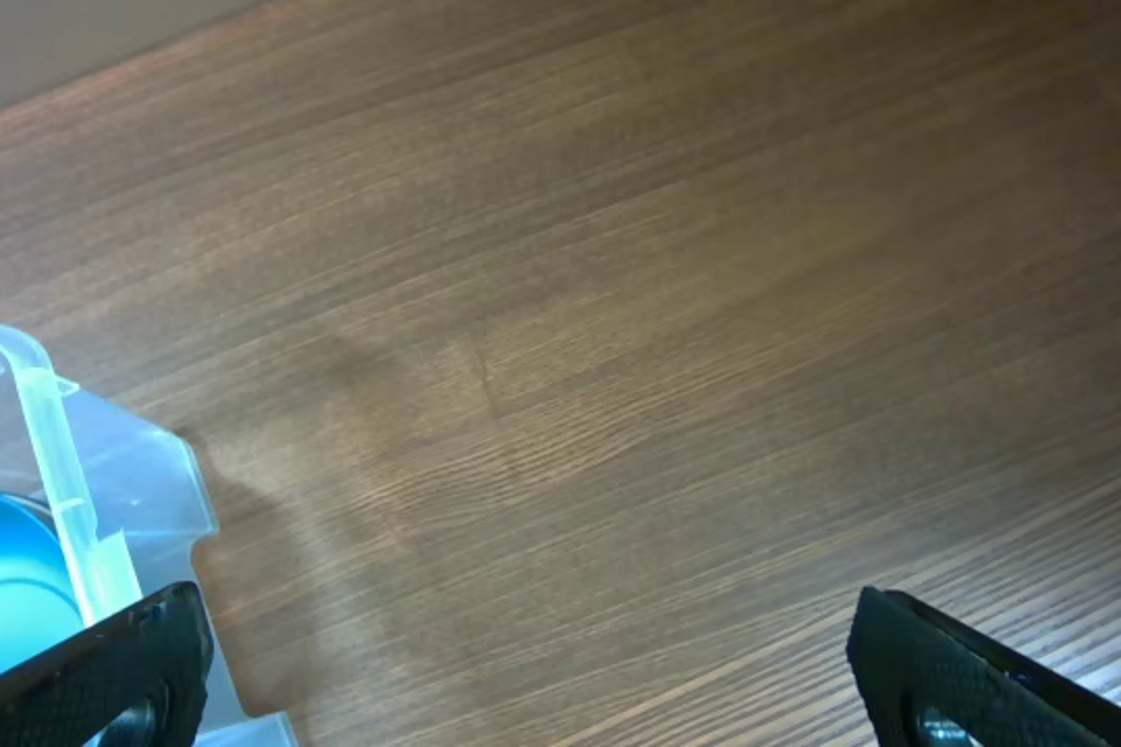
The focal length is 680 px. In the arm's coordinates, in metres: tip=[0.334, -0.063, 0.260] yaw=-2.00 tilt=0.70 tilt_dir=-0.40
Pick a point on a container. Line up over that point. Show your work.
Container: pixel (1, 432)
Where the gripper would land: (562, 574)
Gap right in the picture ≈ -0.262 m
Gap up in the picture ≈ 0.061 m
Picture right, in the arm's axes = (cos(yaw), sin(yaw)) = (cos(-2.00), sin(-2.00)) = (-0.416, -0.909)
Picture up, in the arm's axes = (-sin(yaw), cos(yaw)) = (0.909, -0.416)
Move = gap right × picture right + gap up × picture up = -0.262 × (-0.416, -0.909) + 0.061 × (0.909, -0.416) = (0.164, 0.213) m
New position = tip + move = (0.334, -0.063) + (0.164, 0.213) = (0.498, 0.150) m
Distance to move = √(0.164² + 0.213²) = 0.269 m
Already lined up (within 0.02 m)? 0.269 ≥ 0.02, so no
